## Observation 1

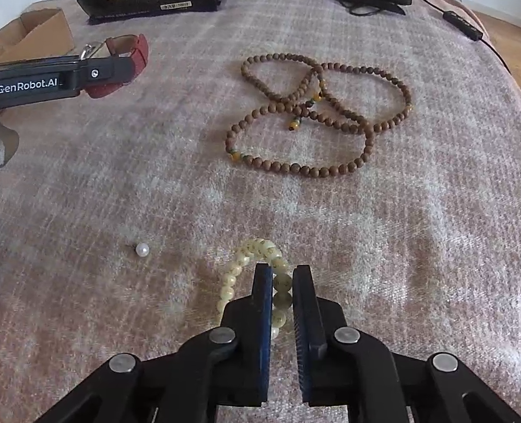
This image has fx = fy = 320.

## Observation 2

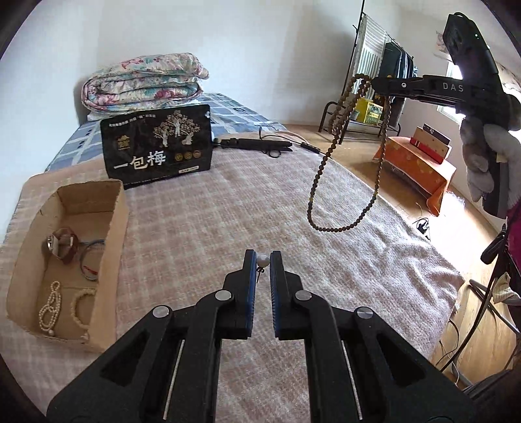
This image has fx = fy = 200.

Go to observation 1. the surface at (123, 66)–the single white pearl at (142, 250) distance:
11.9 cm
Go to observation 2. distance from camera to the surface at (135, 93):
79.1 cm
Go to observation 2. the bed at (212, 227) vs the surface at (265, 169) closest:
The bed at (212, 227)
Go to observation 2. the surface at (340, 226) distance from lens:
35.8 cm
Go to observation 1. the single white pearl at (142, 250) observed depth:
18.4 cm
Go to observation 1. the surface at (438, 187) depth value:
19.7 cm
